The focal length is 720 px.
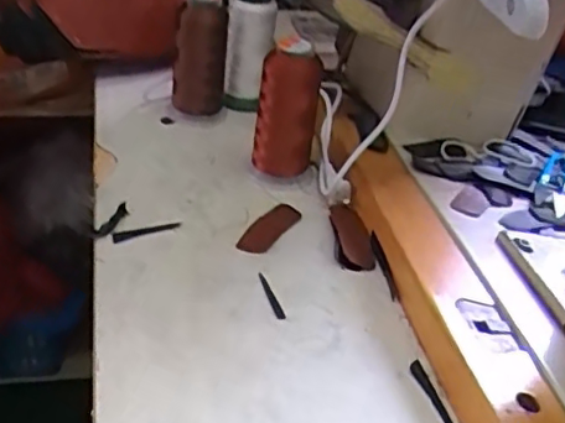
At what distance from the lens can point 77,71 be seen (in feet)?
3.283

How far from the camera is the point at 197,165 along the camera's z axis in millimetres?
624

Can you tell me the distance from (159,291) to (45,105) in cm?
66.2

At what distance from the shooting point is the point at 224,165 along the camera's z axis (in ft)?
2.068

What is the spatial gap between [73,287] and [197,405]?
81.4cm

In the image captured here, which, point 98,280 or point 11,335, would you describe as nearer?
point 98,280

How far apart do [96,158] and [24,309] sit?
2.257ft

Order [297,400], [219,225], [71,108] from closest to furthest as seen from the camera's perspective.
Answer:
[297,400]
[219,225]
[71,108]

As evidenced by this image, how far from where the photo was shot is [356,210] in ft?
1.882

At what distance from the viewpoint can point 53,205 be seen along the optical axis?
3.941 ft

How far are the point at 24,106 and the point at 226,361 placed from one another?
77.1 centimetres

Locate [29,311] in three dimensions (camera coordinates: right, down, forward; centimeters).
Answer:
(-43.4, 17.1, 121.2)

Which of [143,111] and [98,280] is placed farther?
[143,111]

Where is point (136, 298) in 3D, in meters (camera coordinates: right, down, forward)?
(-0.099, 0.059, 0.484)

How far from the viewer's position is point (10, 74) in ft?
3.537

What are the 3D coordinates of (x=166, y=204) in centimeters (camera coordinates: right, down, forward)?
(-9.3, -0.5, 57.2)

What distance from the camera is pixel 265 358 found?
443 mm

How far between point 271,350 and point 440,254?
15.2cm

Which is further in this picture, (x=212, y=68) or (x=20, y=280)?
(x=20, y=280)

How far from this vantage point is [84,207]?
1.178m

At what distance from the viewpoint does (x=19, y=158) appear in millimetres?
1236

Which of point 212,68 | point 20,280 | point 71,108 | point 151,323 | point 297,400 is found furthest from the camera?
point 20,280

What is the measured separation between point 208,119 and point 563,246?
330mm
